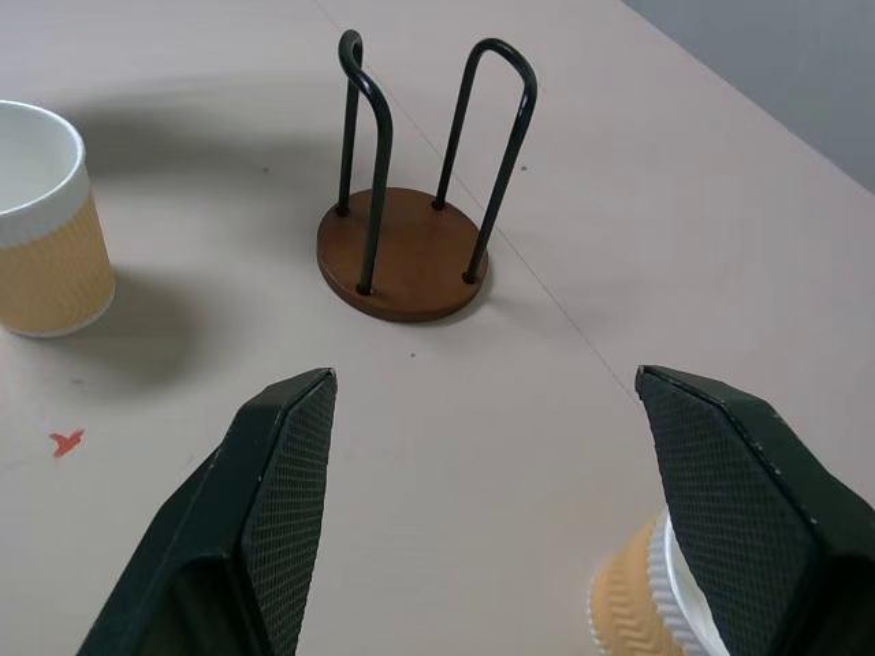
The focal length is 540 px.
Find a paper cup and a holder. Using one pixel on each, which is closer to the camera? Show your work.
Paper cup: at (56, 274), depth ~ 22.3 cm
Holder: at (427, 279), depth ~ 31.6 cm
Depths: 22.3 < 31.6
Answer: paper cup
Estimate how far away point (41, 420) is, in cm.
23.6
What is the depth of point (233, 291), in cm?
29.2
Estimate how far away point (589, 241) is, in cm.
37.3
